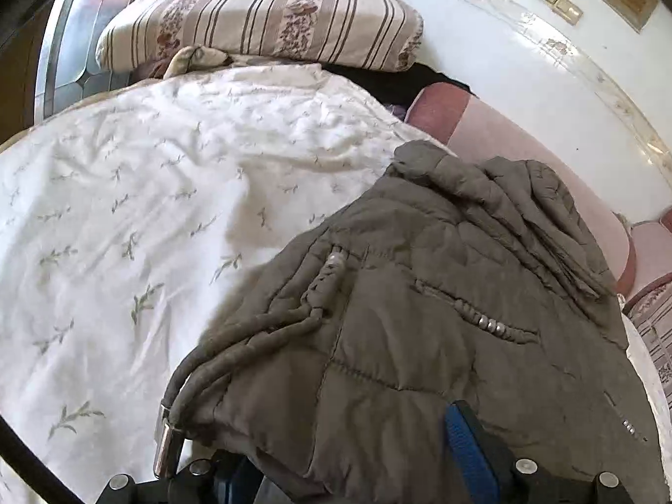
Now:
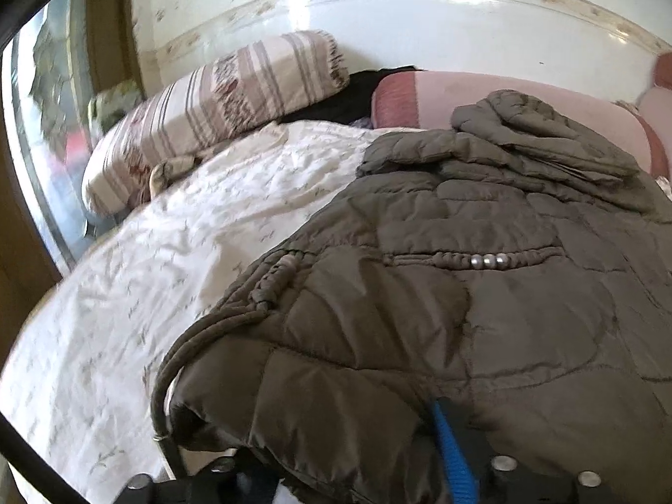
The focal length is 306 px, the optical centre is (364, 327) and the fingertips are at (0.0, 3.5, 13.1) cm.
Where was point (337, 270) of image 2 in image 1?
[382, 287]
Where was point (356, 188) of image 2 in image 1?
[395, 192]
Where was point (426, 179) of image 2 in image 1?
[452, 211]
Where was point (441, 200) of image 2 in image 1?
[463, 243]
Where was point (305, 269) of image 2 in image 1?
[351, 272]
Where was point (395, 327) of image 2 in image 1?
[427, 357]
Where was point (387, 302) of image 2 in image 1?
[421, 330]
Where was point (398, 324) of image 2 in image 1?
[429, 354]
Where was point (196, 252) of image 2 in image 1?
[211, 168]
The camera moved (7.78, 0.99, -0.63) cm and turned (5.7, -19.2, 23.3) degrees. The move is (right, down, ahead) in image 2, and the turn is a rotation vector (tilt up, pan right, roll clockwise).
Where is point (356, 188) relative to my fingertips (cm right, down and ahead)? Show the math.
Same point in image 1: (395, 192)
Lens distortion: small
Without the rotation = (395, 192) rotated by (-5.7, 19.2, -23.3) degrees = (446, 197)
Shift in x = 446 - 356 = 90 px
Pixels from centre = 446 - 364 = 82 px
Depth = (focal length × move right - pixels from centre × move ahead) / shift = (306 × 7.78 - 82 × (-0.63)) / 90 = (2380.68 - (-51.66)) / 90 = 2432.34 / 90 = 27.0 cm
Right of the camera ≈ -0.7 cm
Down from the camera ≈ -13.2 cm
From the fingertips = (right, down, depth) - fingertips = (-0.7, -13.2, 27.0) - (0.0, 3.5, 13.1) = (-0.7, -16.7, 13.9) cm
Would the fingertips close on that exact spot? no
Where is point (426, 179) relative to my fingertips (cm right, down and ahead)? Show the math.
Same point in image 1: (452, 211)
Lens distortion: large, but it has little effect on this depth
Without the rotation = (452, 211) rotated by (-5.7, 19.2, -23.3) degrees = (513, 182)
Shift in x = 513 - 426 = 87 px
Pixels from centre = 513 - 364 = 149 px
Depth = (focal length × move right - pixels from centre × move ahead) / shift = (306 × 7.78 - 149 × (-0.63)) / 87 = (2380.68 - (-93.87)) / 87 = 2474.55 / 87 = 28.4 cm
Right of the camera ≈ 6.4 cm
Down from the camera ≈ -15.3 cm
From the fingertips = (right, down, depth) - fingertips = (6.4, -15.3, 28.4) - (0.0, 3.5, 13.1) = (6.4, -18.8, 15.3) cm
Would the fingertips close on that exact spot? no
